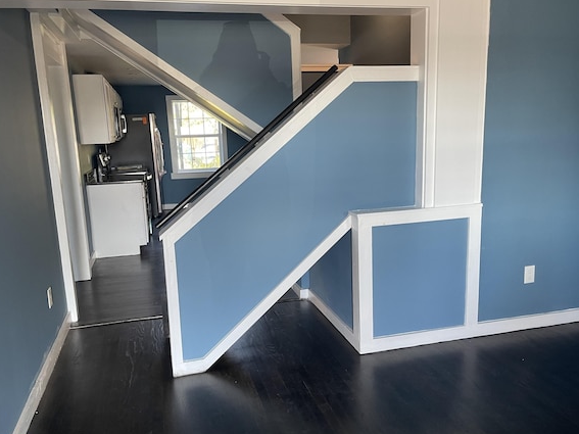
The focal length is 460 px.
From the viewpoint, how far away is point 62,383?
2.71m

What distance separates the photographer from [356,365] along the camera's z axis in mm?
2833

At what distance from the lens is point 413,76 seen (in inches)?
111

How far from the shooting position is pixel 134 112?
26.7 feet

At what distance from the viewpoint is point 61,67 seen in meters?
4.23

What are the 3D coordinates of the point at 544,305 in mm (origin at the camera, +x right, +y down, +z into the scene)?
(1783, 621, 3267)

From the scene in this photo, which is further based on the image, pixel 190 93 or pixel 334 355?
pixel 190 93

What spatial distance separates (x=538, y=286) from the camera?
10.6 ft

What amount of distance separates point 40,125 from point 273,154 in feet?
5.61

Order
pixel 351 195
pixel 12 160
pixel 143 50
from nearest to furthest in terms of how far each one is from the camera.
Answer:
pixel 12 160 → pixel 351 195 → pixel 143 50

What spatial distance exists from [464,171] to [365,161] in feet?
2.13

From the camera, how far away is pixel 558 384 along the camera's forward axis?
2.56 m

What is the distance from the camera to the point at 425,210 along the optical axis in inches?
115

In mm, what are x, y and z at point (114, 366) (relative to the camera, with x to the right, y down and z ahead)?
(-1094, 934, 2890)

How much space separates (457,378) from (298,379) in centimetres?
90

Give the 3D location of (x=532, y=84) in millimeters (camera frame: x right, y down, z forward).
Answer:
(1547, -845, 2975)

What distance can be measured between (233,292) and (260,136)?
1.05 meters

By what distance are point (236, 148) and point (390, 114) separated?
5710 mm

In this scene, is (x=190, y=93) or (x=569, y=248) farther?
(x=190, y=93)

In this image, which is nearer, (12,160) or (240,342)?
(12,160)

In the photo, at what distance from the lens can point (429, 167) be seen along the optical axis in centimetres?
289

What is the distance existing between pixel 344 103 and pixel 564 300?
2.12 metres

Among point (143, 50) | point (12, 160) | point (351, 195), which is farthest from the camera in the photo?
point (143, 50)
